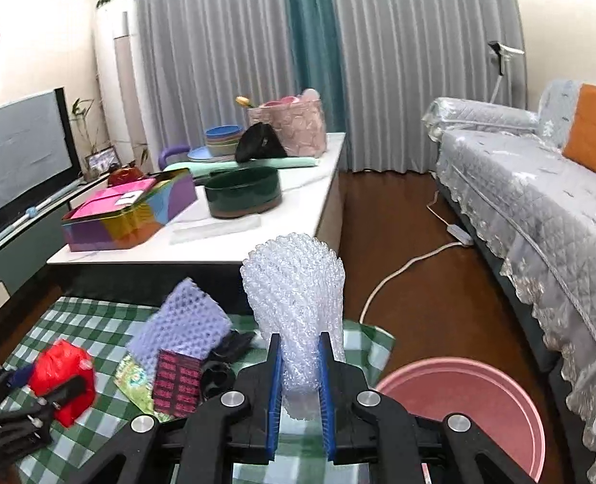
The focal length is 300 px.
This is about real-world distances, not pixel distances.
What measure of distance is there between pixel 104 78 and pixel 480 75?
105.93 inches

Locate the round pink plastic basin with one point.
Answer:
[467, 407]

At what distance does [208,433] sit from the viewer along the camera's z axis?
0.06 meters

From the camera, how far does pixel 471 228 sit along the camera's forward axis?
41.04 inches

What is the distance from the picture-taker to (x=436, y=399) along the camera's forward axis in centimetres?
35.3

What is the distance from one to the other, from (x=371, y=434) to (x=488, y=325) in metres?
0.86

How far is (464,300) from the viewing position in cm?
82.6

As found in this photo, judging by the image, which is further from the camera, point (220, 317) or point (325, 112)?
point (325, 112)

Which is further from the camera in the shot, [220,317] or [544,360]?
[544,360]

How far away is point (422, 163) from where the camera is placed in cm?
202.6

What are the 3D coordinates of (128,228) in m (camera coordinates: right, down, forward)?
(-0.291, -0.029, 0.448)

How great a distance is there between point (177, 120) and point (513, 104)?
2.59 metres

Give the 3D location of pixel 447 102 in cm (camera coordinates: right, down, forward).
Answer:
(81.3, -78.7, 134.3)

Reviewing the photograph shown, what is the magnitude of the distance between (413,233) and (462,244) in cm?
23.1

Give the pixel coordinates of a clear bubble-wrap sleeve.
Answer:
(295,301)

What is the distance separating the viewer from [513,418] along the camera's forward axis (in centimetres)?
26.0

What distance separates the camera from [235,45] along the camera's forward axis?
181.1cm

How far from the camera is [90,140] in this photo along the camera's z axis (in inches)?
62.13

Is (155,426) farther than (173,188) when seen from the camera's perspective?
No
